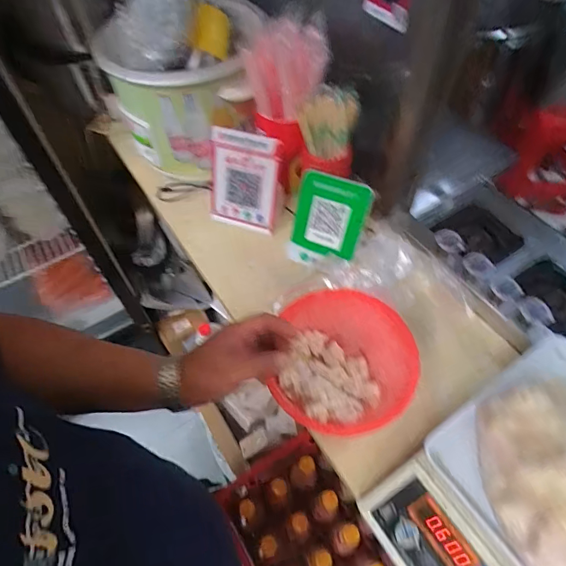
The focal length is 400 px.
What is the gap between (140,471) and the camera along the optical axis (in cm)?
41.9

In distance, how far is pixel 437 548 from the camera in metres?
0.430

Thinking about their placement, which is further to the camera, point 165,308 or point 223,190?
point 165,308

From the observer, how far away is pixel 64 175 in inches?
36.65

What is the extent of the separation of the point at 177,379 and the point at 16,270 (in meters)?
0.974

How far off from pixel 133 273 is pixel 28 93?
2.008ft

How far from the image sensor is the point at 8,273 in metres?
1.118

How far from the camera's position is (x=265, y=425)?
1.085 m

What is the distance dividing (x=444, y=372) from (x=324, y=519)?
1.269ft

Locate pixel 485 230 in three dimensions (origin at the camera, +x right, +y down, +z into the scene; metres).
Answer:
(0.514, -0.133, 1.028)

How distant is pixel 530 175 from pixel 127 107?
1958 millimetres

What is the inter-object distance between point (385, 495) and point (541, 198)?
2027 millimetres

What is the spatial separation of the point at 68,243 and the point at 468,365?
1.067 metres

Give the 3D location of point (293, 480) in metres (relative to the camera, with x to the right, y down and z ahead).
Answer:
(0.021, 0.395, 0.808)

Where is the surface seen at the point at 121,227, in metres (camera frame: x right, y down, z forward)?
(-0.519, -0.178, 1.297)

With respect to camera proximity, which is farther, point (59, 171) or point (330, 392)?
point (59, 171)

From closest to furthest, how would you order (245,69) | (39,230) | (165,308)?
(245,69) < (39,230) < (165,308)

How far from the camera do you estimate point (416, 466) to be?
0.449m

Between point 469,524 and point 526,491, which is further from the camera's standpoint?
point 469,524

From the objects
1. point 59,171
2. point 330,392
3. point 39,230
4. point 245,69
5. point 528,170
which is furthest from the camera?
point 528,170

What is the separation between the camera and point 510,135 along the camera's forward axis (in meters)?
1.956

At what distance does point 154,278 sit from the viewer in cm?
144.0

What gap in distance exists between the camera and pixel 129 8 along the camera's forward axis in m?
0.694
